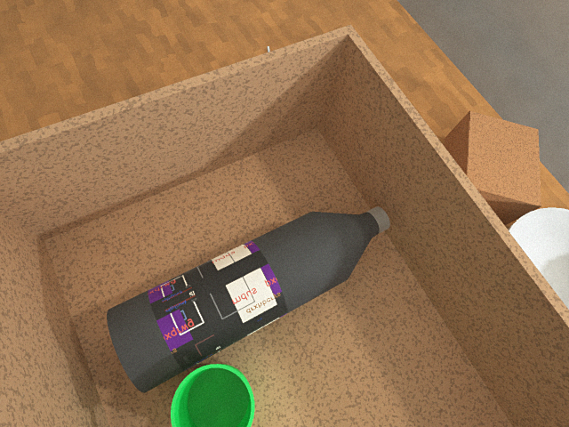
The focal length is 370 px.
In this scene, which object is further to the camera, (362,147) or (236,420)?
(362,147)

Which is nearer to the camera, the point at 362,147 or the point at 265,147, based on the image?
the point at 362,147

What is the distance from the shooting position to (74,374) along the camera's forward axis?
353 millimetres

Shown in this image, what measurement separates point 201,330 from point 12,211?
220 millimetres

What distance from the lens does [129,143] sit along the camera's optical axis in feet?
1.192

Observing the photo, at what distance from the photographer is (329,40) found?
380 millimetres

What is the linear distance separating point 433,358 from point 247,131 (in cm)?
34.9

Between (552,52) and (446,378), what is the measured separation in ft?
1.841

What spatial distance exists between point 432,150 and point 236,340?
263mm

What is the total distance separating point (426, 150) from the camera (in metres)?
0.355

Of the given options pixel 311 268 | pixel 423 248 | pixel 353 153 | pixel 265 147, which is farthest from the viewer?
pixel 265 147

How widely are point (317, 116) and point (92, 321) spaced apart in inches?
14.75

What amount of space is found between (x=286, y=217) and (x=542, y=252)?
1.135ft

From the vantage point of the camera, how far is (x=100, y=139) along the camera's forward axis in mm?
339

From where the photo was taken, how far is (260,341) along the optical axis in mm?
423

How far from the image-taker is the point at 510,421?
1.373ft

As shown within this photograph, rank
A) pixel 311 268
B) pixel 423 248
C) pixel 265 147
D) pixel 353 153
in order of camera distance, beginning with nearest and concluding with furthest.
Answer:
pixel 311 268 < pixel 423 248 < pixel 353 153 < pixel 265 147

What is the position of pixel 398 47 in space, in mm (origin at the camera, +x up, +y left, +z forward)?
(278, -192, 624)

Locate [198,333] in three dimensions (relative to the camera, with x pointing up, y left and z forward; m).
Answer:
(-0.110, 0.079, 0.342)

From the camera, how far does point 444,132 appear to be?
0.568 meters

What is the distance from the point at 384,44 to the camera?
2.046 feet

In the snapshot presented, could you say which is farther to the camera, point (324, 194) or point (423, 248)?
point (324, 194)

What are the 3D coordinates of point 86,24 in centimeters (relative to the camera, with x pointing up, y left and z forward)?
(28.9, 30.3, 56.9)
